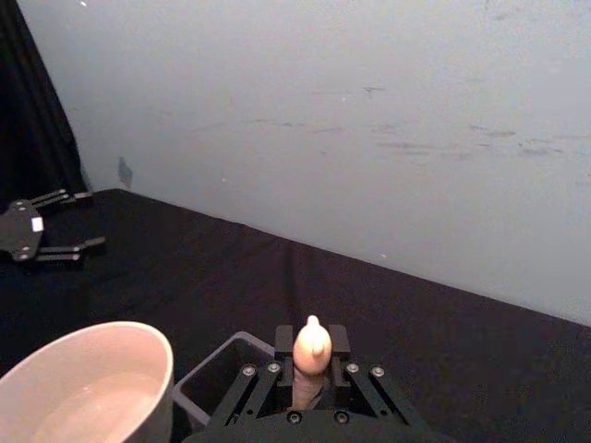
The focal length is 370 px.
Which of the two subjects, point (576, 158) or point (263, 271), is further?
point (263, 271)

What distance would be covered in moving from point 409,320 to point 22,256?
0.380 metres

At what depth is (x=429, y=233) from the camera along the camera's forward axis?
16.50 inches

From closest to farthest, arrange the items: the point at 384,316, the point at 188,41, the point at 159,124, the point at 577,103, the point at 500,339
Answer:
the point at 577,103 < the point at 500,339 < the point at 384,316 < the point at 188,41 < the point at 159,124

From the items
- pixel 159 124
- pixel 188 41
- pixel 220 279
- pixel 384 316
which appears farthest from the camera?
pixel 159 124

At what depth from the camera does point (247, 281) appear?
0.468 metres

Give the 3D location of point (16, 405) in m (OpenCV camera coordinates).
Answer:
(-0.204, 0.136, 0.266)

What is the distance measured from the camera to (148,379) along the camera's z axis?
0.305 metres

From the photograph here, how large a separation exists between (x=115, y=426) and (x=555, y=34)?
1.518 feet

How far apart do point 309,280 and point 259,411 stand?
34.7cm

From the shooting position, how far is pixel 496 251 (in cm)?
38.1

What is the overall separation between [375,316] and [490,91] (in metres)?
0.245

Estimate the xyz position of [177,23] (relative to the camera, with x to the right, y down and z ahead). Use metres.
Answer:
(-0.168, -0.288, 0.524)

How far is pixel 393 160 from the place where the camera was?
409mm

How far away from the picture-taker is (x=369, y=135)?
414 millimetres

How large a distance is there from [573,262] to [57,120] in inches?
40.62

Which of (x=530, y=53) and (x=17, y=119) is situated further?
(x=17, y=119)

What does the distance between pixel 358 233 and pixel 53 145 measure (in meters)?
0.809

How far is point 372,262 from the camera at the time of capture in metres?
0.491

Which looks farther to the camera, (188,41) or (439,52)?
(188,41)

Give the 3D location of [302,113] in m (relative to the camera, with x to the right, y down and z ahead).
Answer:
(0.011, -0.137, 0.457)

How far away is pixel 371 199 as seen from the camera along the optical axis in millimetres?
449

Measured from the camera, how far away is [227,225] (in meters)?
0.620
